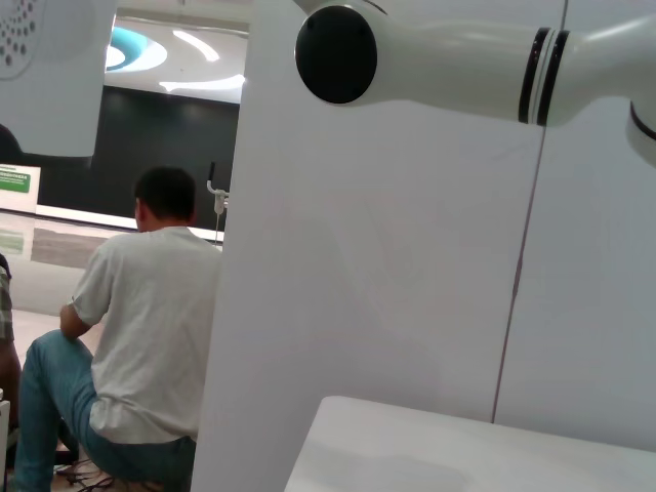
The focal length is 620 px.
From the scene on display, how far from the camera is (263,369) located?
84.5 cm

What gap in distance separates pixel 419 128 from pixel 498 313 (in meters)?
0.250

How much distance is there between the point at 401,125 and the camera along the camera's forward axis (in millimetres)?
766

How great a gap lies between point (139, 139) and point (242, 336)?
2.267 meters

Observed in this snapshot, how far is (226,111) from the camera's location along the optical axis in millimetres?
2851

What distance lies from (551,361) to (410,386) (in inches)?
7.06

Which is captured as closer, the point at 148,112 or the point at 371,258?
the point at 371,258

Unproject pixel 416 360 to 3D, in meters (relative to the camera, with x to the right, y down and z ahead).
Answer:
(0.106, 0.147, 0.809)

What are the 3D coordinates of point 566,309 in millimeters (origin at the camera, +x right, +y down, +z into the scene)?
(278, 74, 752)

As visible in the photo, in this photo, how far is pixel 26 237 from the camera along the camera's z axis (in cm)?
283.4

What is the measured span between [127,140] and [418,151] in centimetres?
239.8

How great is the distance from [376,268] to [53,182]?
8.371 feet

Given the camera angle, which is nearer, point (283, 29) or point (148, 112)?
point (283, 29)

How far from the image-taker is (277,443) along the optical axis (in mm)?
849

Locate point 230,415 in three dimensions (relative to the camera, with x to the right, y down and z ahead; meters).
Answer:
(-0.145, 0.232, 0.860)

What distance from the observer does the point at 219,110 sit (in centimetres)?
285.2

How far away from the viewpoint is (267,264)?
831 millimetres

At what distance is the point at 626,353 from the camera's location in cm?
74.6

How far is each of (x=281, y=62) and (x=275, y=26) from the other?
44mm

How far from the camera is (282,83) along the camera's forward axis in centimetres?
79.3

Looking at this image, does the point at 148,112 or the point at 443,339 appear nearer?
the point at 443,339
